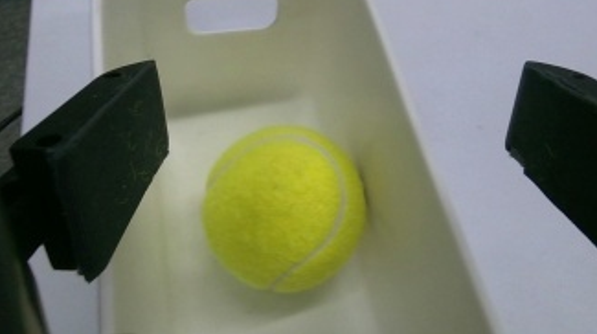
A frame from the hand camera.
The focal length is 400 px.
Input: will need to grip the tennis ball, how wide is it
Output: 6cm
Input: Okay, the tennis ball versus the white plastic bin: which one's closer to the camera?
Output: the tennis ball
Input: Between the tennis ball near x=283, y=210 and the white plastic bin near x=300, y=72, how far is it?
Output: 9cm
